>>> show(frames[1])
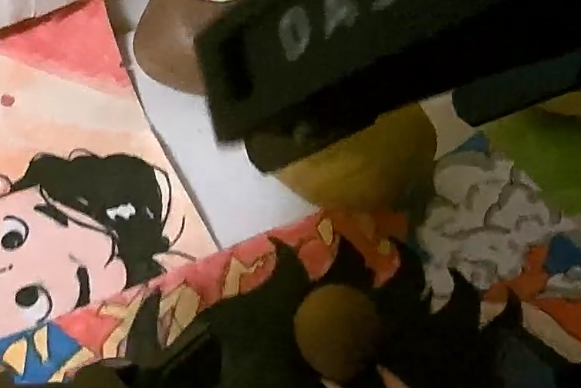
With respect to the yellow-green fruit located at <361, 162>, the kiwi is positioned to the left in the frame.
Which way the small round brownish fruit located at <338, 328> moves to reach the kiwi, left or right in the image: left.
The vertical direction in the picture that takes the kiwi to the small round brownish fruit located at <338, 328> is down.
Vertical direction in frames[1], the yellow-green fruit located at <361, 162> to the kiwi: up.
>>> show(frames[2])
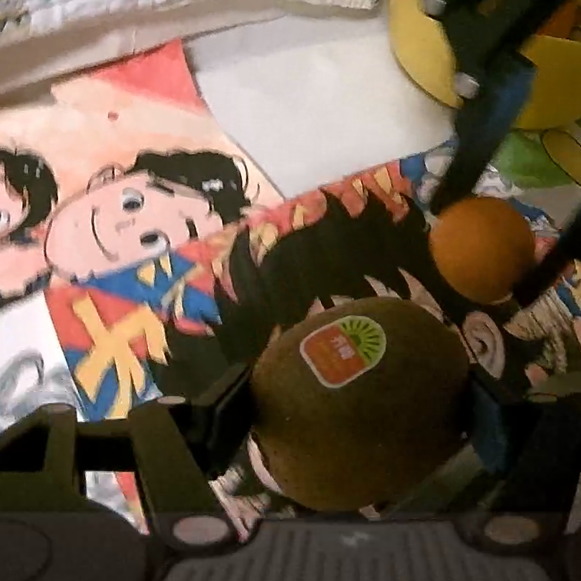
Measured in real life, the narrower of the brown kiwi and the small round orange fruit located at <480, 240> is the small round orange fruit.
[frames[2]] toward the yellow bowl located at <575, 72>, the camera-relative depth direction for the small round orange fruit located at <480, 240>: farther
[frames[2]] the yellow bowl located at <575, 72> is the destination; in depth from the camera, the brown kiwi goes farther
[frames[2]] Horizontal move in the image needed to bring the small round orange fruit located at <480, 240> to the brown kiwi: left.
